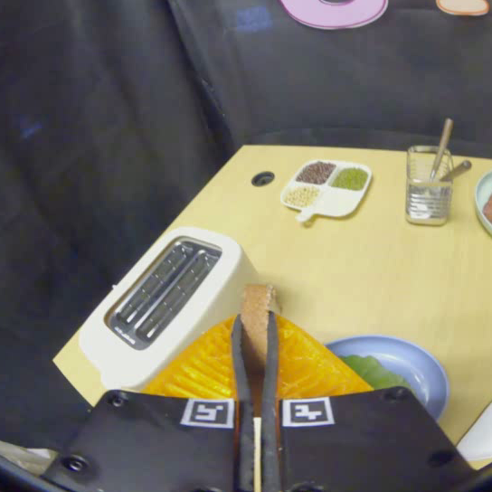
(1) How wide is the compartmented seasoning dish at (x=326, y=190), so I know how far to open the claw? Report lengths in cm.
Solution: 17.7 cm
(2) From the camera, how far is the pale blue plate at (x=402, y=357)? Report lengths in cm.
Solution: 27.5 cm
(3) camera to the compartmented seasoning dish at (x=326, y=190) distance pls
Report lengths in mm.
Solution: 552 mm
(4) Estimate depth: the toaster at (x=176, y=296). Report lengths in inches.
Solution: 10.8 in
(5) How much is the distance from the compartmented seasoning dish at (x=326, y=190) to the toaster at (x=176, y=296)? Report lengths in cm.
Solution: 37.2 cm
